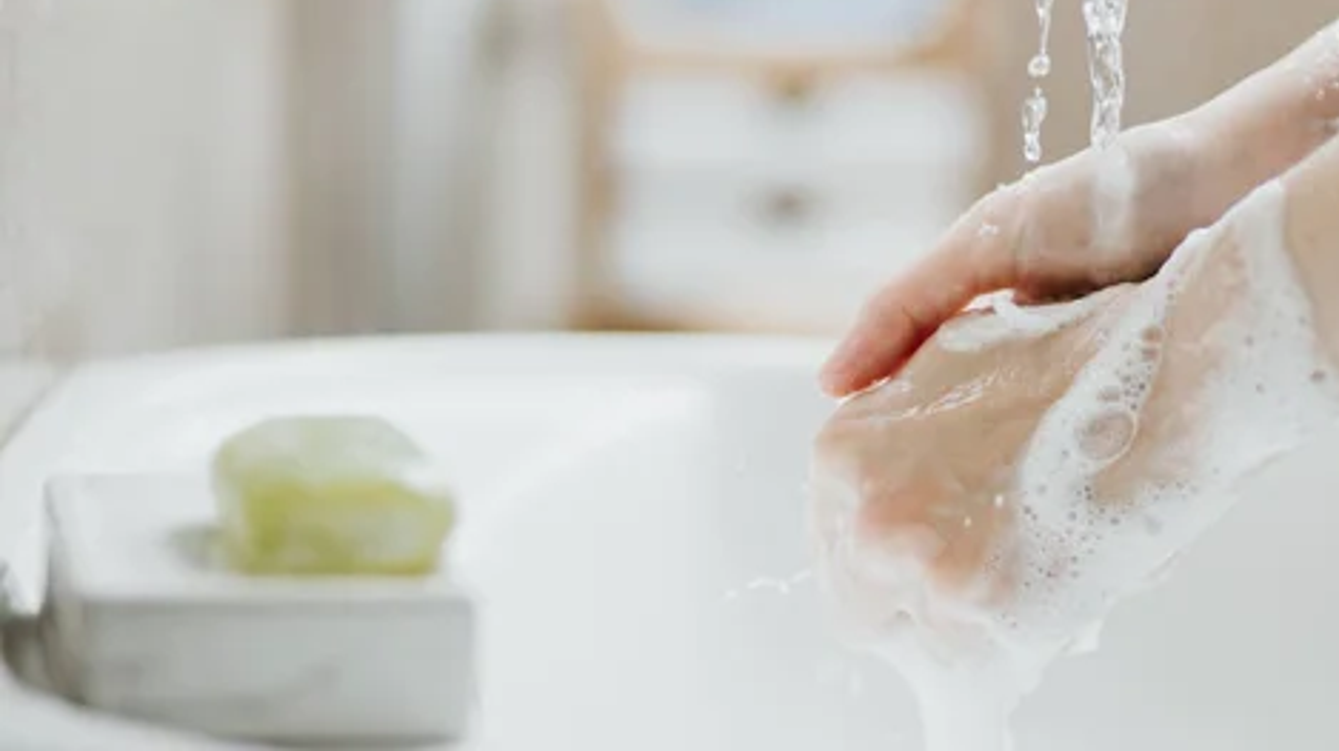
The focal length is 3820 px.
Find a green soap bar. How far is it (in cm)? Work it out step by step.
Pixel: (329, 501)
Edges: (215, 486), (455, 515)
Size in pixels = √((455 − 215)² + (515 − 486)²) = 242 px
Physical size ≈ 5.5 cm
Distance = focal length × physical size / size in pixels = 3820 × 5.5 / 242 = 86.8 cm
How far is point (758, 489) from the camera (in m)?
1.122
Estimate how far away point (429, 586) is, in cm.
86.2
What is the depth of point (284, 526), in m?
0.869
